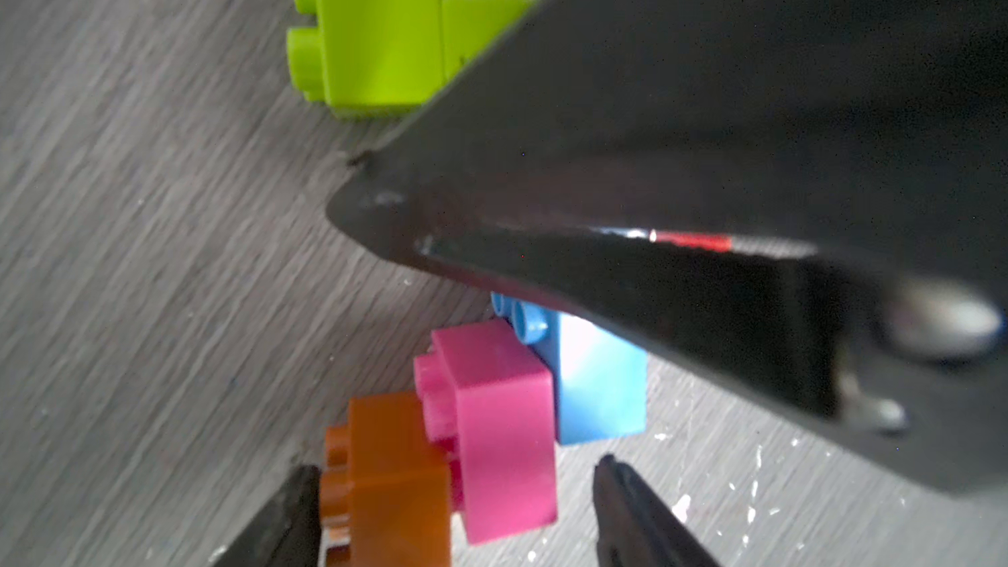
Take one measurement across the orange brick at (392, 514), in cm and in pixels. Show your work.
True size ≈ 2.4 cm
Edges: (321, 518), (453, 511)
Apparent size = √((453 − 321)² + (518 − 511)²) = 132 px
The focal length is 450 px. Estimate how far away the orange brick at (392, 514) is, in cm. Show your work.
Distance = focal length × true size / apparent size = 450 × 2.4 / 132 = 8.2 cm
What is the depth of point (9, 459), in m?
0.094
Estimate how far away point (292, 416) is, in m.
0.106
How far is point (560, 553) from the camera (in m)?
0.129
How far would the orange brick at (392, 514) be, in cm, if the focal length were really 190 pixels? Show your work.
Distance = focal length × true size / apparent size = 190 × 2.4 / 132 = 3.5 cm
